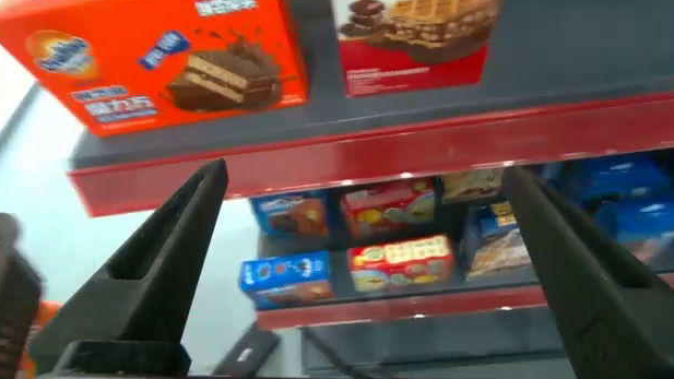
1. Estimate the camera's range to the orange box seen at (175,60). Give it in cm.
22 cm
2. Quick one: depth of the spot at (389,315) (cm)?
59 cm
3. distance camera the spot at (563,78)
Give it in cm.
24 cm
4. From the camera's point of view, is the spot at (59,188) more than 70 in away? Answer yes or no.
No
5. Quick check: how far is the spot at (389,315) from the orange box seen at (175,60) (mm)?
498 mm
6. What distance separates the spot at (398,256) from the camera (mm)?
522 mm
